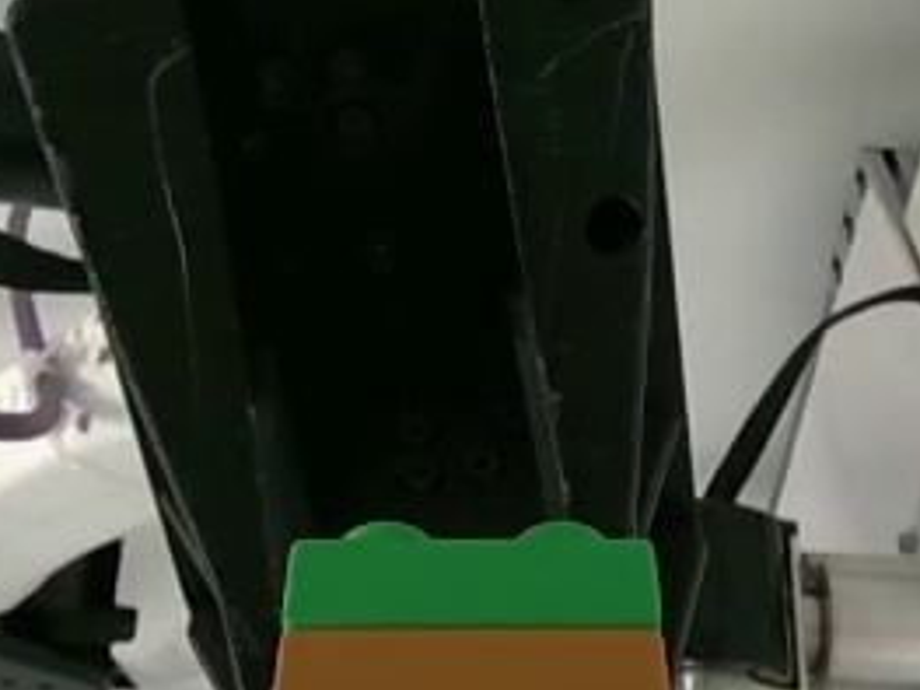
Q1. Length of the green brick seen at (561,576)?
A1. 1.2 inches.

